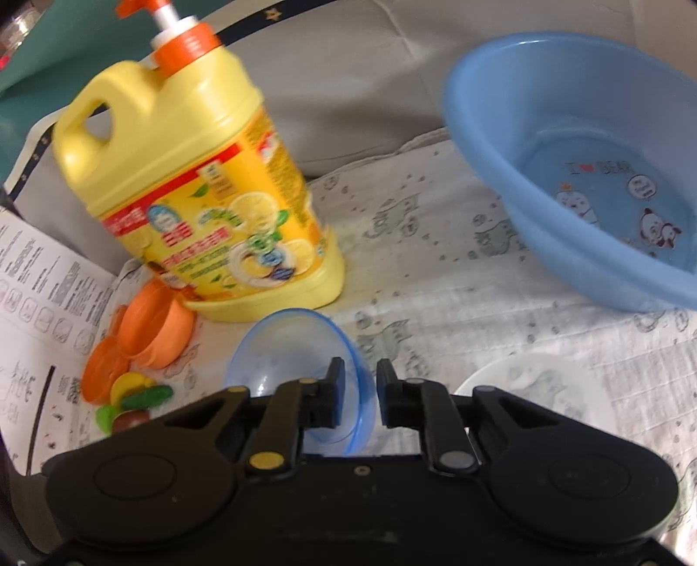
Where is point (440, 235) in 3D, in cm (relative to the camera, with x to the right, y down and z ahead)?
(6.3, -4.1, 25.1)

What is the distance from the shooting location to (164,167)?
0.458 feet

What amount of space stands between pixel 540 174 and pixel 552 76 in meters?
0.097

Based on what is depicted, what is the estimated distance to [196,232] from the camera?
178 millimetres

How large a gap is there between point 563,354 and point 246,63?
14.55 inches

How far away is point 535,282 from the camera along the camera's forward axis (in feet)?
0.655

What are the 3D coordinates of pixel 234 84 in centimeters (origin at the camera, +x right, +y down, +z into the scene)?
(-6.4, -10.3, 13.2)

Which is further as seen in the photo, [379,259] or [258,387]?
[379,259]

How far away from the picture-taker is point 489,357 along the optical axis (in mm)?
186

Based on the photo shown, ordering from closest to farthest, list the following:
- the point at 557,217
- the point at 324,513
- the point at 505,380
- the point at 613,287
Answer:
the point at 324,513
the point at 557,217
the point at 613,287
the point at 505,380

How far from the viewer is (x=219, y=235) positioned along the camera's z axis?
0.182 metres

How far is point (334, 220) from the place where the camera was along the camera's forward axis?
0.271 m

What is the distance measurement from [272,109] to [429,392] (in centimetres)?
29.7

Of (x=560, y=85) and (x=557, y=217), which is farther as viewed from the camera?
(x=560, y=85)

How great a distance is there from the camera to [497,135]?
0.712ft

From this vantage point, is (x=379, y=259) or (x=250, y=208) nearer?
(x=250, y=208)

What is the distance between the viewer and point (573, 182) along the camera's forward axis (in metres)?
0.224

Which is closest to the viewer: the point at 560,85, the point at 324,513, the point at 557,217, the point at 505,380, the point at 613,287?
the point at 324,513

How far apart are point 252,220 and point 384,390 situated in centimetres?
12.6

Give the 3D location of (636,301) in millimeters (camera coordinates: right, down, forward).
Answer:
(165, 8, 142)

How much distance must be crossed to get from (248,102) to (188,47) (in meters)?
0.047

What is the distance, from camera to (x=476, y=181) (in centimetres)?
25.0

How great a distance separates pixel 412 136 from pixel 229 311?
226 mm
